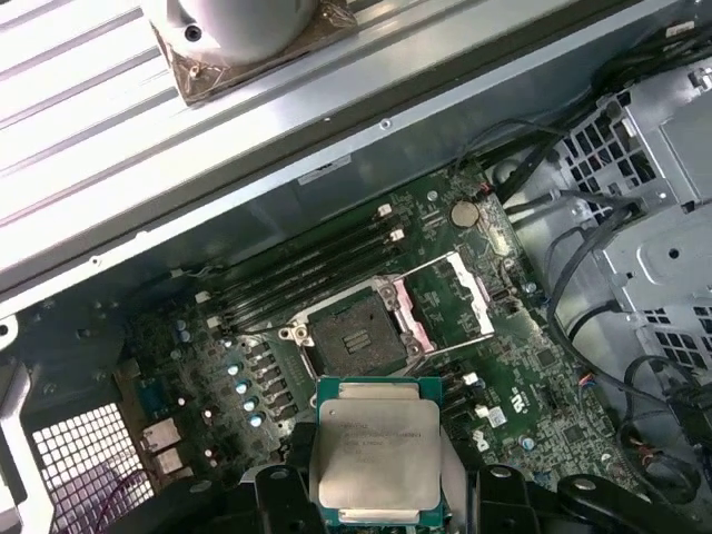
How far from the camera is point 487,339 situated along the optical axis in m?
0.329

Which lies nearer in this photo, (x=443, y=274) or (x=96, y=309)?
(x=96, y=309)

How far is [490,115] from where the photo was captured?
27.0cm

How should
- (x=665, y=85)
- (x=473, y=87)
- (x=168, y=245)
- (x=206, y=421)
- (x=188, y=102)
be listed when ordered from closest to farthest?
(x=473, y=87)
(x=168, y=245)
(x=665, y=85)
(x=206, y=421)
(x=188, y=102)

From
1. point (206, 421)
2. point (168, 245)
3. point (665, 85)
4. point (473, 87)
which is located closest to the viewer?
point (473, 87)

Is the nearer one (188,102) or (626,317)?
(626,317)

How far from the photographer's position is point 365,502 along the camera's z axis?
153 millimetres

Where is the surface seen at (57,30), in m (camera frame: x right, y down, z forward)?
(-0.256, -0.209, 0.378)

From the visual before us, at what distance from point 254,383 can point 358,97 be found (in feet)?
0.799

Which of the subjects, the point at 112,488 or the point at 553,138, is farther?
the point at 553,138

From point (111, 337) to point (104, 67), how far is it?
247mm

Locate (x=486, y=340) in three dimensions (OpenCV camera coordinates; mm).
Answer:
(99, 51, 329)

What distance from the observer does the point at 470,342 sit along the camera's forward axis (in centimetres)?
32.6

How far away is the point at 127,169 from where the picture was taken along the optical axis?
37.0 centimetres

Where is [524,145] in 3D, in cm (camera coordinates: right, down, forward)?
(13.7, -10.1, 35.1)

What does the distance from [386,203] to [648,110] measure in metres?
0.174

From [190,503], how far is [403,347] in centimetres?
23.7

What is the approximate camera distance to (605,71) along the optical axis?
0.276 meters

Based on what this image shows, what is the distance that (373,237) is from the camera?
0.333 metres

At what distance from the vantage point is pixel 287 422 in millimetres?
328

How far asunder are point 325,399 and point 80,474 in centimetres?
17.2

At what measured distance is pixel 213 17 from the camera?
320mm

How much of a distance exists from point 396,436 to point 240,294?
0.209 metres
